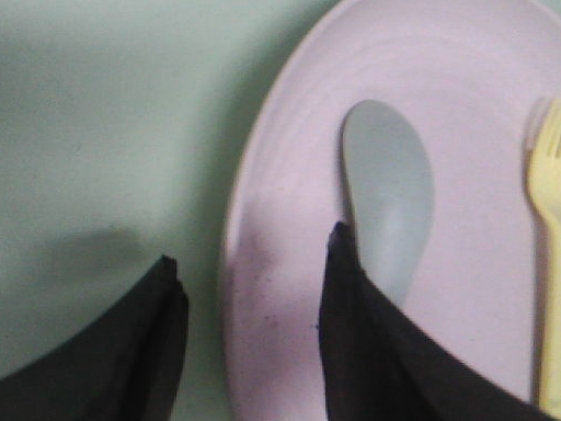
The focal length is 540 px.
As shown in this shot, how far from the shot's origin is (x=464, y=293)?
0.687 ft

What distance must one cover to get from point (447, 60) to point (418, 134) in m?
0.035

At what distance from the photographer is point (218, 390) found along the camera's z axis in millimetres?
153

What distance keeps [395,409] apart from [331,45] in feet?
0.369

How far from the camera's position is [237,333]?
5.18 inches

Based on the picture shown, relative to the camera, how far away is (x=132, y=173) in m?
0.144

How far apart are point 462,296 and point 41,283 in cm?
15.0

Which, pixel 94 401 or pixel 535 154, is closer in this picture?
pixel 94 401

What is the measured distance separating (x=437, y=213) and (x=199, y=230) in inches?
3.84

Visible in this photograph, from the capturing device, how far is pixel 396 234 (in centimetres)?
17.4

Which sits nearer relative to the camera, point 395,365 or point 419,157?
point 395,365

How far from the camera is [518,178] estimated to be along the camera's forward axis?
239 mm

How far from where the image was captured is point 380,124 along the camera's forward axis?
179 millimetres

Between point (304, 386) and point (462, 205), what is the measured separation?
99mm

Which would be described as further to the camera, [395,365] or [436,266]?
[436,266]

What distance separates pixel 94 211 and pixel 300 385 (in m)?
0.078

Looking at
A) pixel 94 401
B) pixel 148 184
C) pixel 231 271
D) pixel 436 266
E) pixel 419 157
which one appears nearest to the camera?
pixel 94 401

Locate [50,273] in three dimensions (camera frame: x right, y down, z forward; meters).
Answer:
(-0.056, 0.015, 0.131)

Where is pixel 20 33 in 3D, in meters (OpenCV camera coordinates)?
(-0.065, -0.044, 0.131)

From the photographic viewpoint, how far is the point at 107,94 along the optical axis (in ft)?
0.465

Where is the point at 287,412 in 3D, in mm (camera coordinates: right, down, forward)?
(2, 58, 160)

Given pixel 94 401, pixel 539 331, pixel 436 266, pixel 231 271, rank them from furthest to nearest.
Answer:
pixel 539 331 → pixel 436 266 → pixel 231 271 → pixel 94 401

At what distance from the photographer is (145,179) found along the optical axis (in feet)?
0.477
